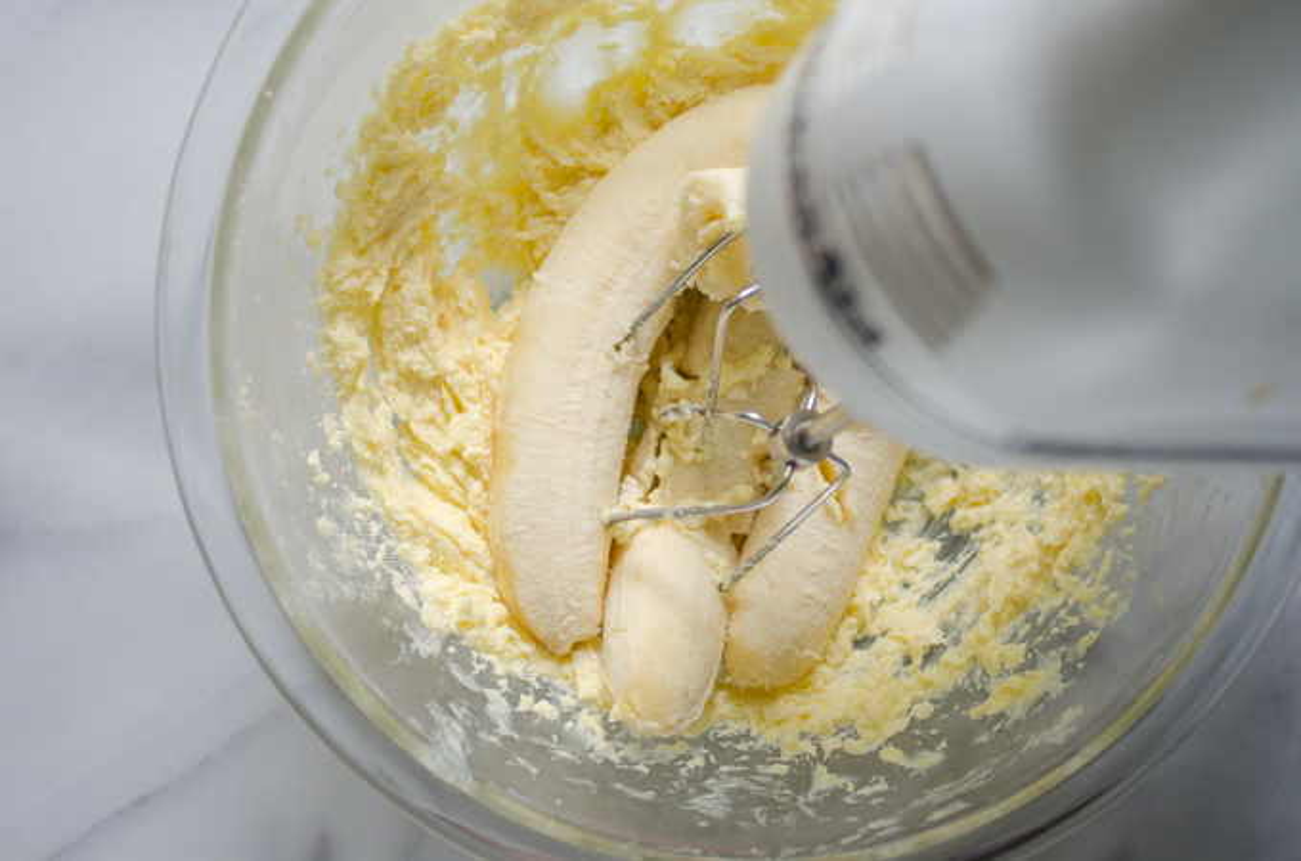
In the real scene, the curved banana @ <592, 374> and the metal beater @ <783, 437> are separated by 5.7 centimetres, point to point.
The metal beater @ <783, 437> lies at roughly 22.2 centimetres from the camera.
Along the camera's viewing axis, pixel <238, 88> is 21.3 centimetres out.
The range from the camera to the curved banana @ <592, 374> is 25.4 centimetres.
Between pixel <896, 64> and pixel <624, 651>, the one that comes first in depth is pixel <896, 64>.
